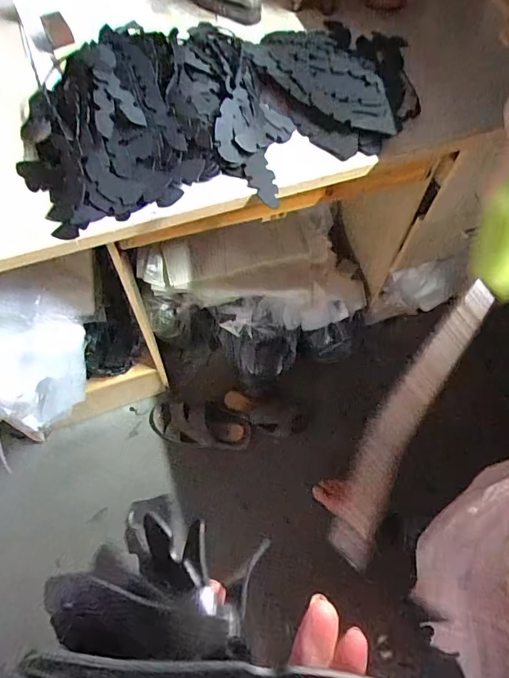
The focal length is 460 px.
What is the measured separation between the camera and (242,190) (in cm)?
66.9

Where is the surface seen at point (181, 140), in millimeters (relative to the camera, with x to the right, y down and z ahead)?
(-102, -278, 650)

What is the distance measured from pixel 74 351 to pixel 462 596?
872mm

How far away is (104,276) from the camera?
3.296ft

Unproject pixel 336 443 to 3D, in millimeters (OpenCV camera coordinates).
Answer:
(211, 267, 1189)

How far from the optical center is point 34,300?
0.92m

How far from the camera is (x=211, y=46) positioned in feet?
2.40

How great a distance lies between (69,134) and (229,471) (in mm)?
867

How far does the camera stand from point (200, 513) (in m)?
1.18

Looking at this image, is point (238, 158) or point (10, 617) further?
point (10, 617)

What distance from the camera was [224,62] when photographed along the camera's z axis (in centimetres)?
69.8

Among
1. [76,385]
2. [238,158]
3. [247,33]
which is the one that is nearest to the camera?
[238,158]

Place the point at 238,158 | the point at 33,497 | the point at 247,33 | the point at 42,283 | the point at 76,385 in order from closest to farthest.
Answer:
the point at 238,158 < the point at 247,33 < the point at 42,283 < the point at 76,385 < the point at 33,497

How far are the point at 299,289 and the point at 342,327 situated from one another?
0.18 m

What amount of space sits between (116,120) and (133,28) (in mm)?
198

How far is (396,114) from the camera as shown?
0.70 meters

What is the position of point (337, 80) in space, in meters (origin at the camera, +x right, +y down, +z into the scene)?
(0.125, -0.391, 0.701)

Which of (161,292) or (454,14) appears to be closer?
(454,14)

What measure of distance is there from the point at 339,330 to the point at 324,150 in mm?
577

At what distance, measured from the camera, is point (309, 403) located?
1233 mm

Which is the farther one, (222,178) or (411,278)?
(411,278)

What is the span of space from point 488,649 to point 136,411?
1070 millimetres

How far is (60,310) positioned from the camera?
94.4cm
